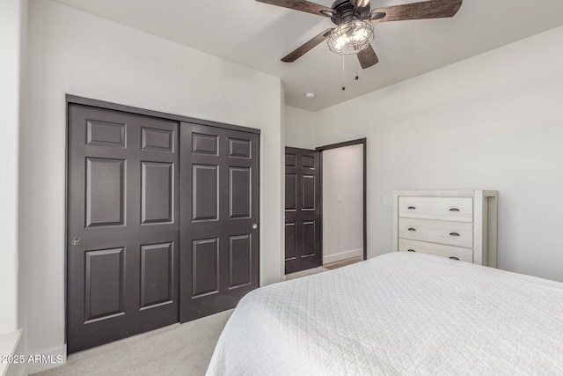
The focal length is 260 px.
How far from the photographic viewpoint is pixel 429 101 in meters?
2.94

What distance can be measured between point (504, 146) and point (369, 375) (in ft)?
8.77

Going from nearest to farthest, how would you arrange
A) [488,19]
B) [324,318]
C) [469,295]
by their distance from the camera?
[324,318], [469,295], [488,19]

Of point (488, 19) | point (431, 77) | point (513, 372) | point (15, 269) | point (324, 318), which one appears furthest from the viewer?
point (431, 77)

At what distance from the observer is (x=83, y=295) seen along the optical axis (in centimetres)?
201

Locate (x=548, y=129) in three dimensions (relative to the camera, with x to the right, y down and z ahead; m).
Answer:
(2.27, -0.50, 2.20)

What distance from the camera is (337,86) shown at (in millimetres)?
3328

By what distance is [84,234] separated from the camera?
2.02 metres

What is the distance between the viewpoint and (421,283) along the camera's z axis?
1398mm

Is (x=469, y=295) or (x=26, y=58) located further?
(x=26, y=58)

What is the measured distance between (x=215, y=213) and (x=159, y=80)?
1.36 meters

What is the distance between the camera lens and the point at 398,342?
87 centimetres

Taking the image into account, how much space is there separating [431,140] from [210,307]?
119 inches

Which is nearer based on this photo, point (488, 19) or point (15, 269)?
point (15, 269)

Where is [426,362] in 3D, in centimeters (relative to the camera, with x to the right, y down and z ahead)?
(43, 52, 77)

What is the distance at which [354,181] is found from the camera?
4.80 m

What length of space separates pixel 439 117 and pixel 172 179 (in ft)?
9.49

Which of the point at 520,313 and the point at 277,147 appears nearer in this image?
the point at 520,313

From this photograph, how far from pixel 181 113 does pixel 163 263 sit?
1424 mm

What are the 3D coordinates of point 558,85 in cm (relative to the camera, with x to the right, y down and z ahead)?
(231, -85, 215)

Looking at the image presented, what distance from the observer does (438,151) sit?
2.88 metres

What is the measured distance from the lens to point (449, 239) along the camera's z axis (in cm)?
240

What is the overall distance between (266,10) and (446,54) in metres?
1.86
